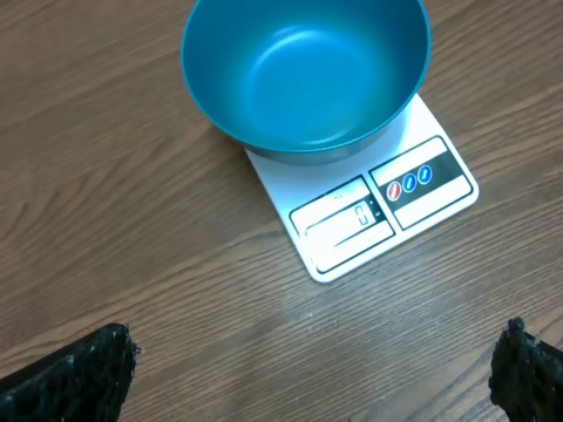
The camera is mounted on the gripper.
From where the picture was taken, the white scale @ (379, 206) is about 0.296 m away.
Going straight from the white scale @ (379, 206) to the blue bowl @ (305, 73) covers 0.127 m.
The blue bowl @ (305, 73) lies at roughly 0.317 m from the camera.
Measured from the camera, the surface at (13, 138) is 0.397 m away.
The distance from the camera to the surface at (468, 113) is 0.325 m.
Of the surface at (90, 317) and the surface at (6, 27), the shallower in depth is the surface at (90, 317).
